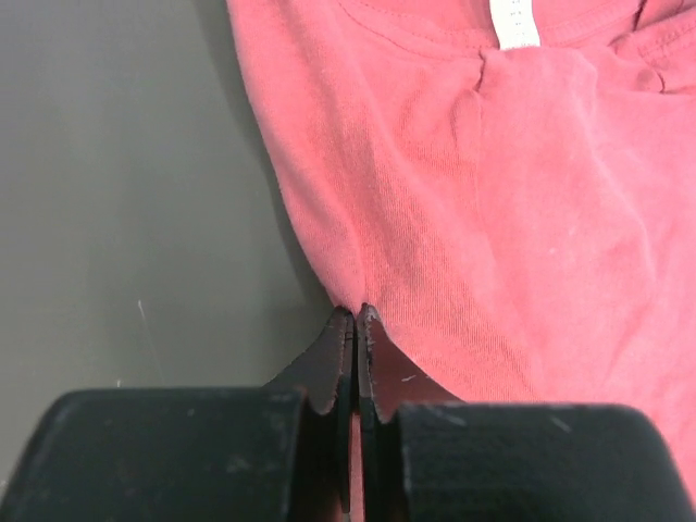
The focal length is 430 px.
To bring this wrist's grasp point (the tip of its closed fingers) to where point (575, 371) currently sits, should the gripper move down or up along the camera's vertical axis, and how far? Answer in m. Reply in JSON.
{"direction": "down", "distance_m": 0.024}

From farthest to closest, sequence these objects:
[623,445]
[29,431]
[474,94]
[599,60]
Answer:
[599,60] → [474,94] → [29,431] → [623,445]

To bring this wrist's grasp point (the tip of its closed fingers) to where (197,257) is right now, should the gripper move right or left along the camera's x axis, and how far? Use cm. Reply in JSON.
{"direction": "left", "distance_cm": 5.0}

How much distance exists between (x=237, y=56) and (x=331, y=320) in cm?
9.1

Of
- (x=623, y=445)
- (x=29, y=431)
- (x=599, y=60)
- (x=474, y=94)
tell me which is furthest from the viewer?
(x=599, y=60)

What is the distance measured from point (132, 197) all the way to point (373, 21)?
10.4 centimetres

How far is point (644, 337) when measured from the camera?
0.589 feet

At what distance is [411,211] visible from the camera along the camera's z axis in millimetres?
142

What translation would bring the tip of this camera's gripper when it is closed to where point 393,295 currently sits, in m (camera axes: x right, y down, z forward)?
(0.013, -0.008, -0.003)

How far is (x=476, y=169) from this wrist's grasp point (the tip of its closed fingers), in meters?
0.071

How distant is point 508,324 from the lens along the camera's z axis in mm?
158

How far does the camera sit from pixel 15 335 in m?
0.117

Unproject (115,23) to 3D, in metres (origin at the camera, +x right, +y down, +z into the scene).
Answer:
(-0.074, -0.074, 0.131)

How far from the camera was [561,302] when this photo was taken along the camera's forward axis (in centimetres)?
16.8

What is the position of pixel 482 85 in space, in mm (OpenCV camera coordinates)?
(49, -68, 162)

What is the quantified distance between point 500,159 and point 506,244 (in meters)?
0.032

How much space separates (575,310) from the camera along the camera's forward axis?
17.0 centimetres

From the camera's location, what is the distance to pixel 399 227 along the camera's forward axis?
0.468ft

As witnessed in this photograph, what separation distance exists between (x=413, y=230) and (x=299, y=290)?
0.043 m

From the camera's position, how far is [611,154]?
184 mm

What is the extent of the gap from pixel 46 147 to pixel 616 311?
0.214 meters

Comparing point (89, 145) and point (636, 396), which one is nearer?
point (89, 145)

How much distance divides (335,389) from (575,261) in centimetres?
13.4

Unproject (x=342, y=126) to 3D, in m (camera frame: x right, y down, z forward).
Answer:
(-0.004, -0.044, 0.140)

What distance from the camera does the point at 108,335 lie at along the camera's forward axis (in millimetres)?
124

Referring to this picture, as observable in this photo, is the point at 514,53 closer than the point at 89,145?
No

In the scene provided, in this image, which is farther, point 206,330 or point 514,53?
point 514,53
